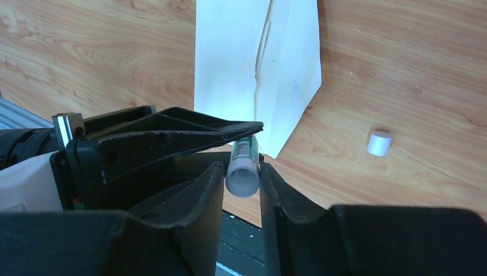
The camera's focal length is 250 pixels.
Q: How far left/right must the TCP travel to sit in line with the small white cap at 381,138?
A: Close to 5.9 in right.
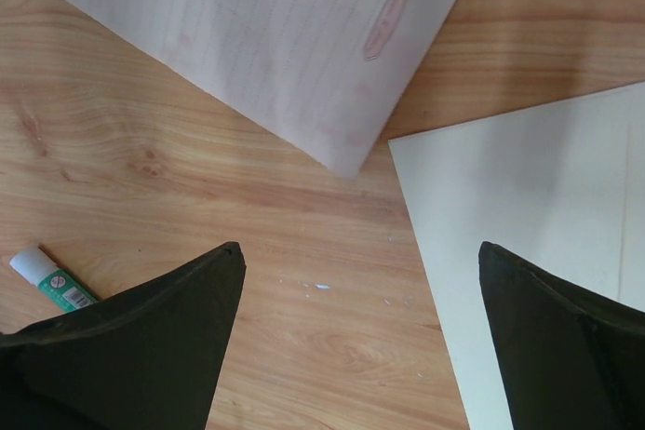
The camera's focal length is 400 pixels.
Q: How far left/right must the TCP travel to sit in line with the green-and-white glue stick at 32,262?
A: Close to 9.3 in left.
